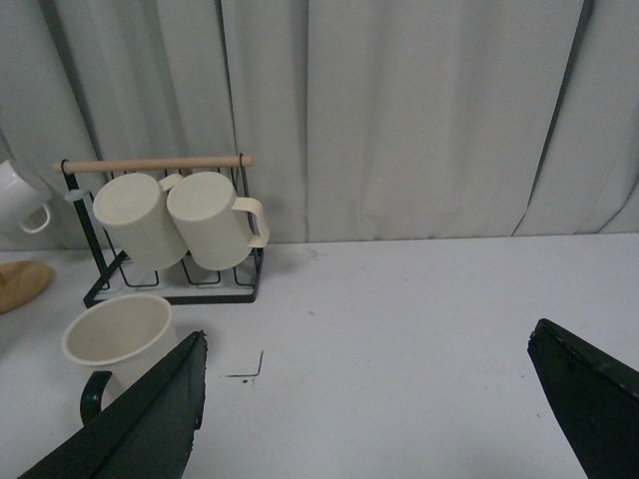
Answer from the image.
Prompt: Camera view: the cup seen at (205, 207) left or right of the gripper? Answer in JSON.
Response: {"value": "left"}

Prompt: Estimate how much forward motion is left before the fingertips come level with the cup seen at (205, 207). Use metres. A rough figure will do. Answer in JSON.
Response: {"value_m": 0.32}

